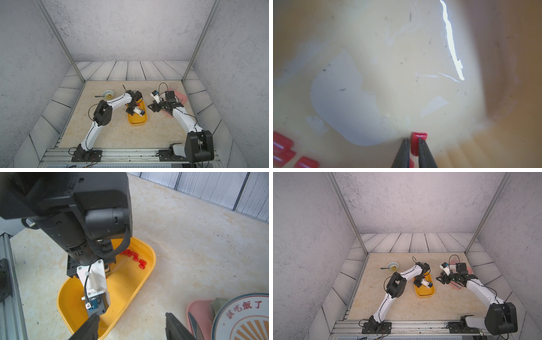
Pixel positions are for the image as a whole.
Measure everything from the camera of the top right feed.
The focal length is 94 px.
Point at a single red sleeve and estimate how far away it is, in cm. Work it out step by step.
Pixel: (419, 135)
Endpoints: (412, 154), (420, 132)
Apparent span = √((420 - 412)² + (154 - 132)²) = 23 px
Real span ≈ 2.2 cm
Distance = focal length · real span / apparent span = 94 · 2.2 / 23 = 9.0 cm
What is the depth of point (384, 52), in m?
0.06
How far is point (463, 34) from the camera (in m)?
0.06
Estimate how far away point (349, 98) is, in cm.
6.8
